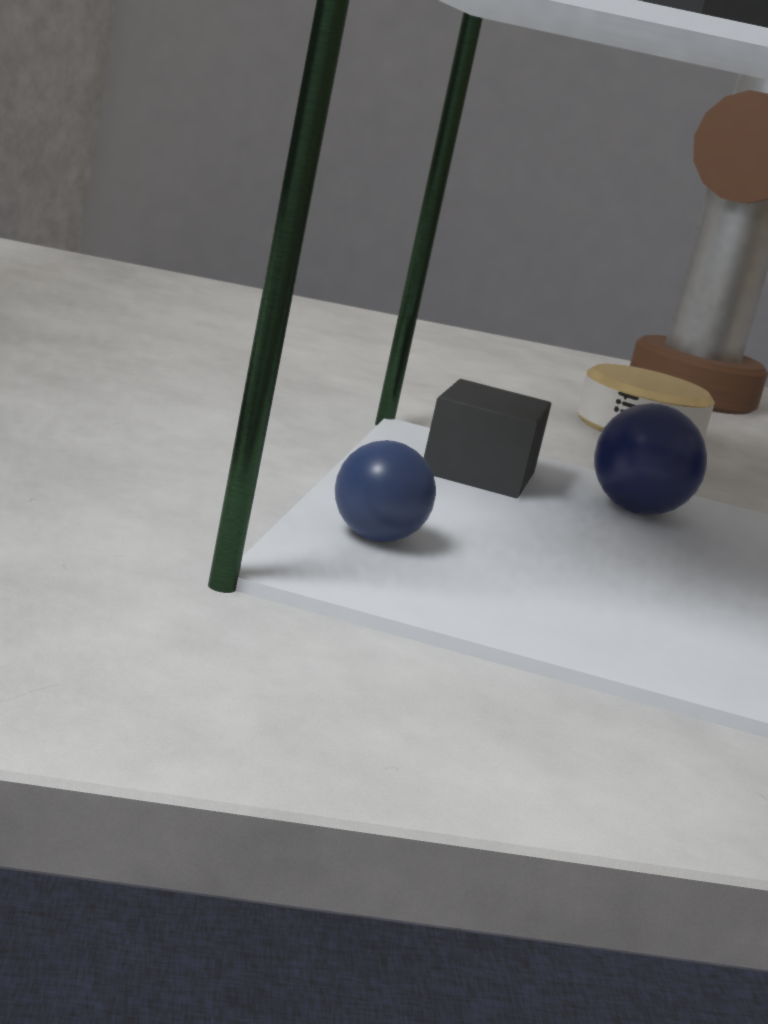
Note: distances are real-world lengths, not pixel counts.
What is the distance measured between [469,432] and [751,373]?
0.432 metres

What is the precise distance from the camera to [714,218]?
1078mm

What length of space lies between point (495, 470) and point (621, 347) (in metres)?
3.525

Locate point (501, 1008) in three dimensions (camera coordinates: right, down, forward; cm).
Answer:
(15.3, 64.7, 192.0)

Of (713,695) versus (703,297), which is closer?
(713,695)

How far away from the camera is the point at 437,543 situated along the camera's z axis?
639 millimetres

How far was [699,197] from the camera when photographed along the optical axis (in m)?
3.995

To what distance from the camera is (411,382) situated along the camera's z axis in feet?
3.174

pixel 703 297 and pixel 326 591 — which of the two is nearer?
pixel 326 591

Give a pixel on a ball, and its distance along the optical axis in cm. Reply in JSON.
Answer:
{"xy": [385, 491], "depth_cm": 60.0}

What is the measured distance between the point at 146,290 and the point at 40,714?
0.690 metres

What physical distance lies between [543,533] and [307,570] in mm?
155

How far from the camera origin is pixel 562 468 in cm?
81.1

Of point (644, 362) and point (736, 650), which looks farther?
point (644, 362)

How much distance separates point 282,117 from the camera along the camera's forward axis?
15.098 ft

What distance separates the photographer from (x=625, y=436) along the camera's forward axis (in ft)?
2.390

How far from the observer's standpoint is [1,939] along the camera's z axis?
6.030ft

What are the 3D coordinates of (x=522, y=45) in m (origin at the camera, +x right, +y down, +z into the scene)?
(0.393, -1.323, 4.175)
